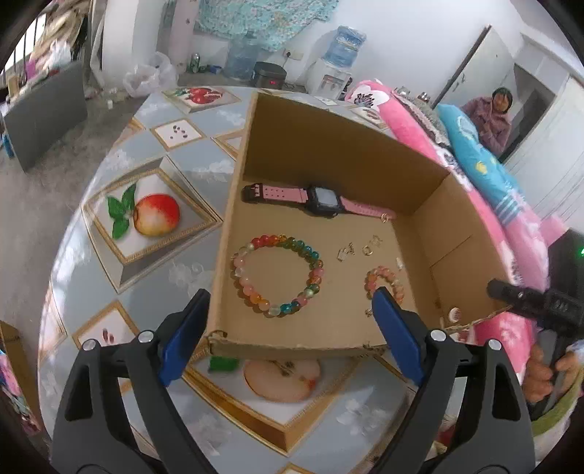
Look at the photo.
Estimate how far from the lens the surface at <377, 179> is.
Around 28.6 cm
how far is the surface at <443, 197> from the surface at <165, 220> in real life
Around 37.3 cm
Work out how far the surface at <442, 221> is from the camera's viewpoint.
Around 28.4 cm
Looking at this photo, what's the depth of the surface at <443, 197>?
Around 28.7 cm
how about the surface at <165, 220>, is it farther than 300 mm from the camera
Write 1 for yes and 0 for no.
0
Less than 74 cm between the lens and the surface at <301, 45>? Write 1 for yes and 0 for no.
0
